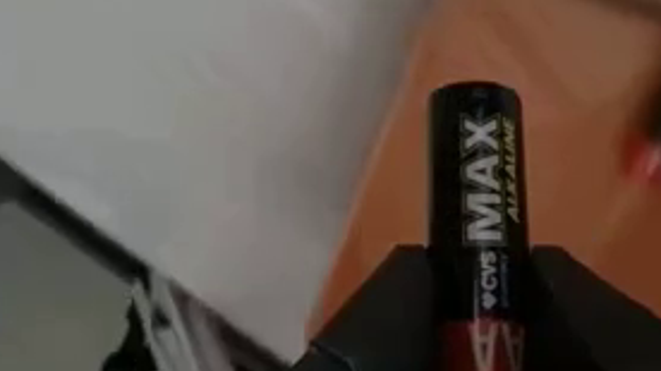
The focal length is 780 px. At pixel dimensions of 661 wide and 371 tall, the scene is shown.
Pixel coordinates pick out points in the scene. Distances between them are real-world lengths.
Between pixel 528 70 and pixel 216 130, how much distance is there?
0.101 meters

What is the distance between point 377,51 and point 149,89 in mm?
74

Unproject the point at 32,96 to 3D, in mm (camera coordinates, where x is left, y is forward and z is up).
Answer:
(94, 256, 29)

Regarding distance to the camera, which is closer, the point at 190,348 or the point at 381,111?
the point at 381,111

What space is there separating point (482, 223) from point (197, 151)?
7.06 inches

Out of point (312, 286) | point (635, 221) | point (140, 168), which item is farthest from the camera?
point (312, 286)

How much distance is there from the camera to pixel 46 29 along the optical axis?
0.239 meters

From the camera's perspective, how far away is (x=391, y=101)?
0.777ft

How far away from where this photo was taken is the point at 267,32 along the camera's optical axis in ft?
0.747

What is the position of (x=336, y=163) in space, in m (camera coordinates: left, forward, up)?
(-0.003, 0.257, 0.007)

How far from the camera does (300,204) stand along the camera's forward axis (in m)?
0.270

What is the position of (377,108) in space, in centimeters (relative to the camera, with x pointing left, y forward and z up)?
(-1.5, 24.0, 2.4)

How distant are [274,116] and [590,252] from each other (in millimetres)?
113

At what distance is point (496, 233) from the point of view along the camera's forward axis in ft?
0.306

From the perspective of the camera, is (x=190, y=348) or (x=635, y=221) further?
(x=190, y=348)

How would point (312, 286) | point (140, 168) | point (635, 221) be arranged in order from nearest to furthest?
point (635, 221)
point (140, 168)
point (312, 286)

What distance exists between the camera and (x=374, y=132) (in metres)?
0.246

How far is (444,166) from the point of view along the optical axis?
99 mm

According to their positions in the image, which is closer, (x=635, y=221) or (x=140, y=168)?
(x=635, y=221)

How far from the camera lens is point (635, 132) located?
0.736ft

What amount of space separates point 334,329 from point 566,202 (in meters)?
0.180

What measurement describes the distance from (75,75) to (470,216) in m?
0.186

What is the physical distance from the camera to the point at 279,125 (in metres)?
0.250
